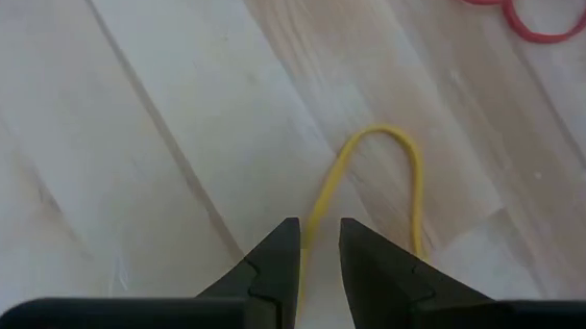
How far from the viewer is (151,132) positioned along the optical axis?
0.366 ft

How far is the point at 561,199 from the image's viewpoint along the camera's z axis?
121mm

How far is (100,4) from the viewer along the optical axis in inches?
4.40

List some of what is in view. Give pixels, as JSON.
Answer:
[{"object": "yellow rubber band", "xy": [364, 180]}]

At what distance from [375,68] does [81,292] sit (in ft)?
0.41

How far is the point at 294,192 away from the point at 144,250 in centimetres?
5.3

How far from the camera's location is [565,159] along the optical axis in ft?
0.40

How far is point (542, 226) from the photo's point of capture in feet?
0.40

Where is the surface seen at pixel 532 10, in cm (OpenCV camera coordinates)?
(8.6, -5.5, 12.3)

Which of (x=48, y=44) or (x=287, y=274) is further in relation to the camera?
(x=48, y=44)

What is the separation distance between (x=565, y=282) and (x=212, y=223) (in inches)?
4.97

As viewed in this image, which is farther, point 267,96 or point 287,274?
point 267,96

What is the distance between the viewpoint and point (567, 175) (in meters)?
0.12

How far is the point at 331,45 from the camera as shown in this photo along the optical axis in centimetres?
11.7

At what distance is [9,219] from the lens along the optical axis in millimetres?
107

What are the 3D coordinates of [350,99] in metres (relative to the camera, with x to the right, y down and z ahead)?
(0.020, -0.022, 0.117)

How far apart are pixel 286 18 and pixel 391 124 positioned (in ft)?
0.17
